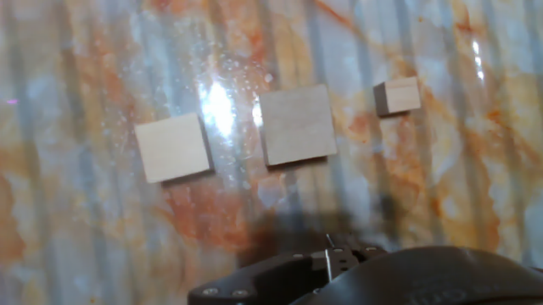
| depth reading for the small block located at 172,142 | 309 millimeters |
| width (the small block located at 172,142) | 52 millimeters |
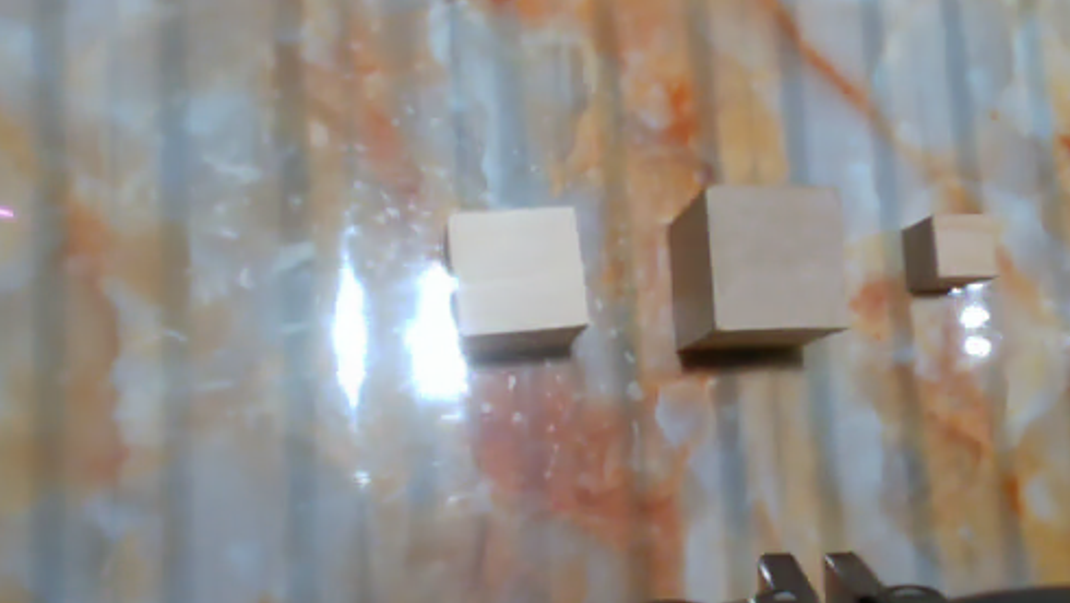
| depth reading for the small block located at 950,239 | 449 millimeters |
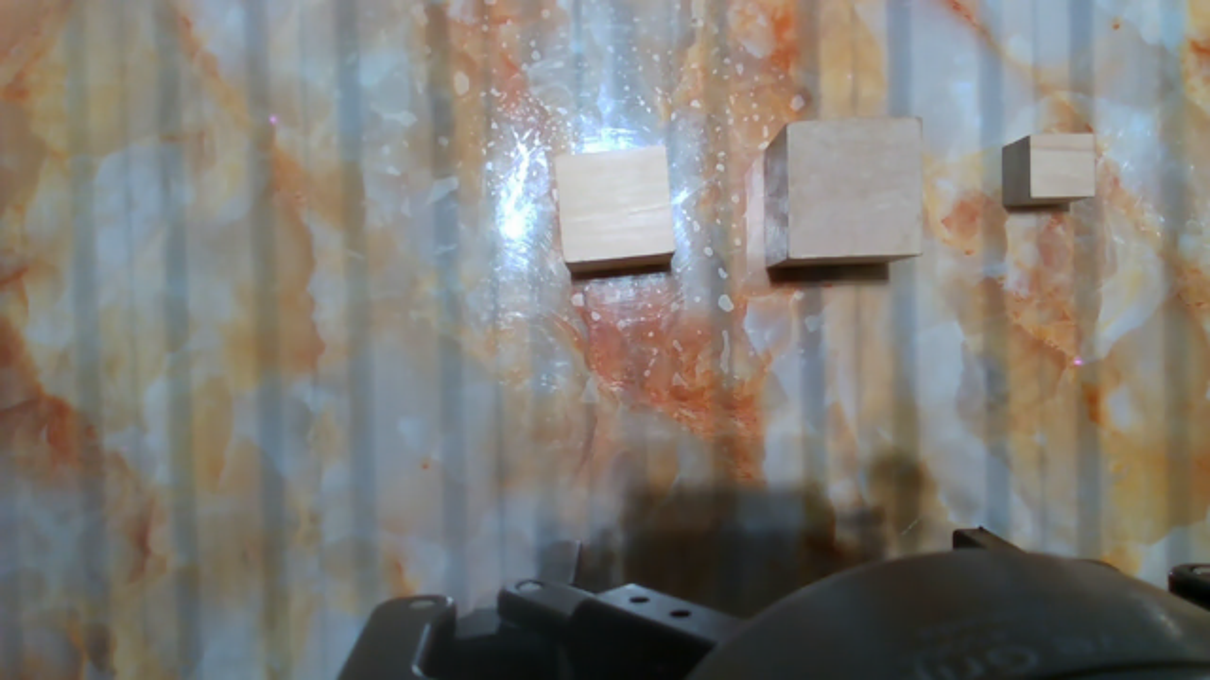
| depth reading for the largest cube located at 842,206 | 365 millimeters |
